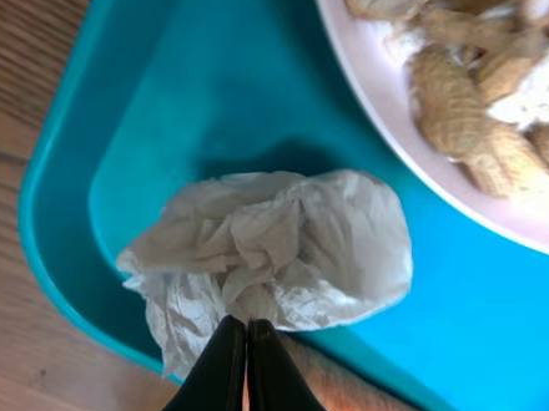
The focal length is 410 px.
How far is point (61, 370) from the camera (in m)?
0.170
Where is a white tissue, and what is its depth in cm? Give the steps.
Position in the image: (277, 247)
Endpoints: (238, 174), (290, 330)
Size in pixels = sqrt((290 - 238)**2 + (330 - 174)**2) = 164 px
Physical size ~ 4.3 cm
Depth = focal length * physical size / size in pixels = 410 * 4.3 / 164 = 10.8 cm
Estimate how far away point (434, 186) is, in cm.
9.2
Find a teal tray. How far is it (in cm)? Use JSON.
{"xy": [205, 94], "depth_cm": 10.9}
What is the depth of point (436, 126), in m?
0.092
